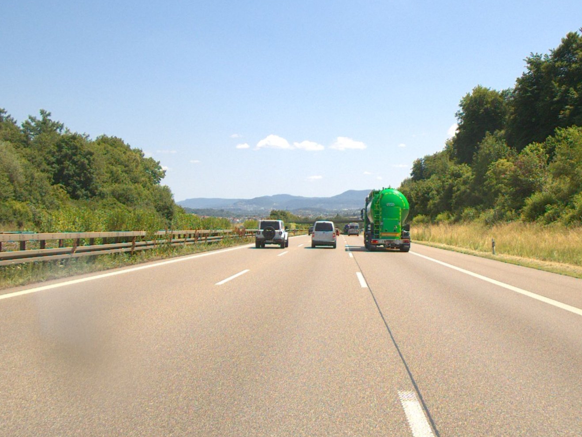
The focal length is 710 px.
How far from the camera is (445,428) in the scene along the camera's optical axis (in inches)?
209

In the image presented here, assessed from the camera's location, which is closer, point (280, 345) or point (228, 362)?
point (228, 362)

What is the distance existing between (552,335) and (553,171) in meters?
41.5

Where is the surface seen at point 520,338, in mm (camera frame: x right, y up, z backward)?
(3111, -1546, -9452)

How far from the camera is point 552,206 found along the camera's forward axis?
153 ft

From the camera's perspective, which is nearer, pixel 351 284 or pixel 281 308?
pixel 281 308

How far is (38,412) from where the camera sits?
226 inches

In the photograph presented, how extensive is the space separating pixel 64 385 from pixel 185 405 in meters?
1.44

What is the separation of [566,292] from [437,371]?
998 centimetres

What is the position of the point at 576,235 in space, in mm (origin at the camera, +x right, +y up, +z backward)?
(13972, -782, -34072)

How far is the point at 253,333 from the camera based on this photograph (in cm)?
979

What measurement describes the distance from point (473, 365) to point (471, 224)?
59.3 m

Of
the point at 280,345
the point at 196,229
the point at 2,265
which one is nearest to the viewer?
the point at 280,345

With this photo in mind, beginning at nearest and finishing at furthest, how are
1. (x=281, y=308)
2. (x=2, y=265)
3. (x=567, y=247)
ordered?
1. (x=281, y=308)
2. (x=2, y=265)
3. (x=567, y=247)

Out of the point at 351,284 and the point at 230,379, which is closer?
the point at 230,379

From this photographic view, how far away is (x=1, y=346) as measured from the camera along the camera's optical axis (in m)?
8.79

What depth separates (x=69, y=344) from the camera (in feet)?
29.2

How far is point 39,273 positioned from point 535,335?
12.9m

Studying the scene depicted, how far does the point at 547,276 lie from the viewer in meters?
21.4

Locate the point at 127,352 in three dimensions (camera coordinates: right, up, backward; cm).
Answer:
(-188, -147, -834)

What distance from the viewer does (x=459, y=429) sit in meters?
5.17

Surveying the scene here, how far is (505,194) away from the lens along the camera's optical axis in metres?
65.2

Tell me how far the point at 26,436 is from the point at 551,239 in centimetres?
3300
